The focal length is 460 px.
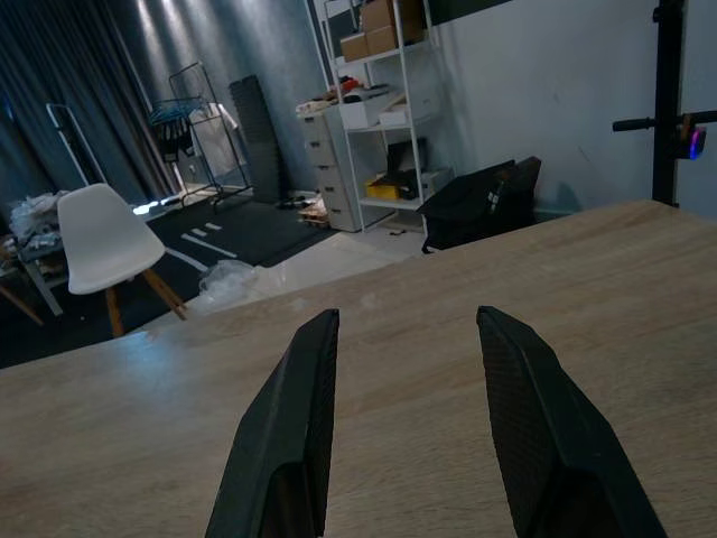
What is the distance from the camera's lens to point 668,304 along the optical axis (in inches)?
13.79

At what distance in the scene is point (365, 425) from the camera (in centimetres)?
31.5

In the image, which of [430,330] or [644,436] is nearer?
[644,436]

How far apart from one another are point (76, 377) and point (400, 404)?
353 mm

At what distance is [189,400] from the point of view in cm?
38.8

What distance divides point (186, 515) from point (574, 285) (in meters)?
0.352

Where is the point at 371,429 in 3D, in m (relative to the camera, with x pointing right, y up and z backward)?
(0.007, -0.114, -0.311)

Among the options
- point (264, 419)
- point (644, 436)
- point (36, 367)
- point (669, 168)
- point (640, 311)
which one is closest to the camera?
point (264, 419)

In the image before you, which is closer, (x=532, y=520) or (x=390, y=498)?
(x=532, y=520)

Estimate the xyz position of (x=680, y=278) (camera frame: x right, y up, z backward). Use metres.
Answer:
(0.265, -0.012, -0.375)

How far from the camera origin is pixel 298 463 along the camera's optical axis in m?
0.063

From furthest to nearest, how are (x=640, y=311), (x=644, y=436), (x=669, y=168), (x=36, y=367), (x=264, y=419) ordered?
(x=669, y=168), (x=36, y=367), (x=640, y=311), (x=644, y=436), (x=264, y=419)

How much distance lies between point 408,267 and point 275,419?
1.466 feet

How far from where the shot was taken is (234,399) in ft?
1.231

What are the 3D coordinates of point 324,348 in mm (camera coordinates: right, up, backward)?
(-7, -16, -86)

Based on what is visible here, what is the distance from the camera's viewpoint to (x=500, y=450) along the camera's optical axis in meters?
0.090

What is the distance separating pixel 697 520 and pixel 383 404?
18.3cm

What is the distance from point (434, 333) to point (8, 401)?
42.9cm

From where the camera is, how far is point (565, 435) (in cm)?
6.7

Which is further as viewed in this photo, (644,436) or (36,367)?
(36,367)

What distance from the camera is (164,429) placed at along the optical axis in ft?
1.191

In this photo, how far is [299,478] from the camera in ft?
0.211

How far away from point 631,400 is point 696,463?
0.047 meters
